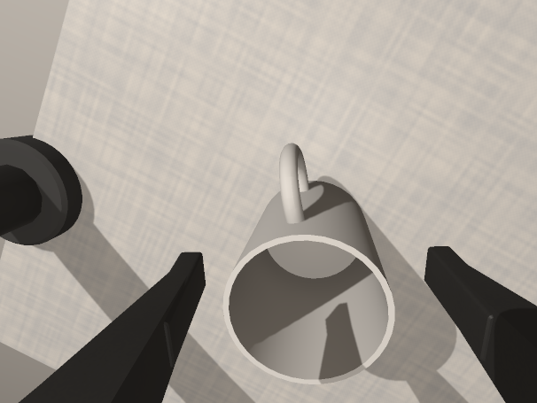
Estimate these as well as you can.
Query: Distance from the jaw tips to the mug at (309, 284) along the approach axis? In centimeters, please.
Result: 11.8
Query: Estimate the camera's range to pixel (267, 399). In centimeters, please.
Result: 32.0
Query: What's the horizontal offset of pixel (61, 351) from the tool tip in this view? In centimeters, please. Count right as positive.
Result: -23.3
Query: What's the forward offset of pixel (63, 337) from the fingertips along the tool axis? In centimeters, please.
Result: 15.5
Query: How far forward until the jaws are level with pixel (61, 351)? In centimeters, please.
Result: 15.5
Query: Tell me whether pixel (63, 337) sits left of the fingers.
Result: yes
